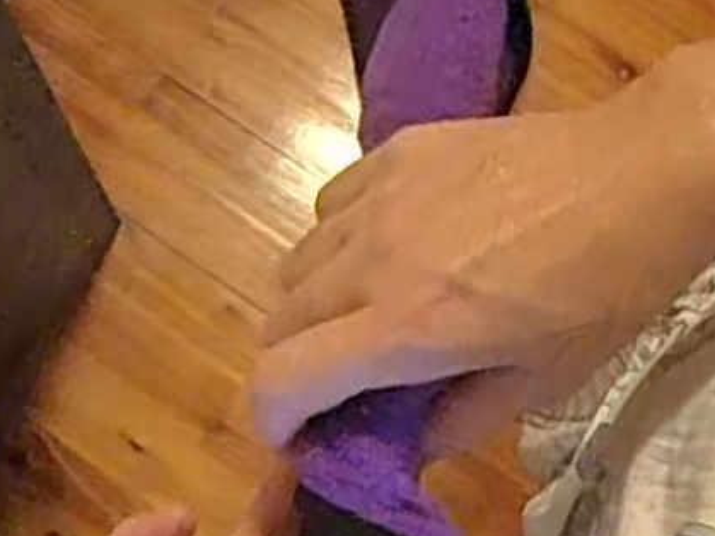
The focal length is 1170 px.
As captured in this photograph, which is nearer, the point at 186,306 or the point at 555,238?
the point at 555,238

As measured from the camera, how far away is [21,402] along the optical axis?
135.4 centimetres

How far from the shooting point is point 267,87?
1.491 metres

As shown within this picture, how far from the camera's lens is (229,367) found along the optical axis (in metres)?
1.406

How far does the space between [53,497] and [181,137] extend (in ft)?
1.513

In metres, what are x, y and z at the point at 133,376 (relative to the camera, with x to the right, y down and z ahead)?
(-0.263, 0.128, 1.372)

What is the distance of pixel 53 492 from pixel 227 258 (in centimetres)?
34.5

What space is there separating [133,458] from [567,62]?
0.744 metres

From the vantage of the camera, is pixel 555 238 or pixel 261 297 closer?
pixel 555 238

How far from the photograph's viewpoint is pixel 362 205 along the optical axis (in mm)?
355

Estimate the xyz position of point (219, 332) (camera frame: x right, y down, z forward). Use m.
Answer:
(-0.167, 0.078, 1.414)

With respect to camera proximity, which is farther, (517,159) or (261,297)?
(261,297)

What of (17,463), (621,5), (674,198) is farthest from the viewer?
(621,5)

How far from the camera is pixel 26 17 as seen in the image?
4.754ft

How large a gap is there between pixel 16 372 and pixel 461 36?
998mm

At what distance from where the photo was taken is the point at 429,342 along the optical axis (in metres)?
0.323

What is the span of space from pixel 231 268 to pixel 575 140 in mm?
1109

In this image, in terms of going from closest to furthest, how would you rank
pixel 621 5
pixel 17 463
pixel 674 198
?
1. pixel 674 198
2. pixel 17 463
3. pixel 621 5

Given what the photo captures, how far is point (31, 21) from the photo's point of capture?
4.759 ft

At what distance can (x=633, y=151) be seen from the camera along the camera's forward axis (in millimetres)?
334

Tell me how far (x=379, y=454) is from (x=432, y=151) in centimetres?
9.2

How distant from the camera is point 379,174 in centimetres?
36.1

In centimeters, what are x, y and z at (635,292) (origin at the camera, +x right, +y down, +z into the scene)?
(7.8, 0.7, 33.2)
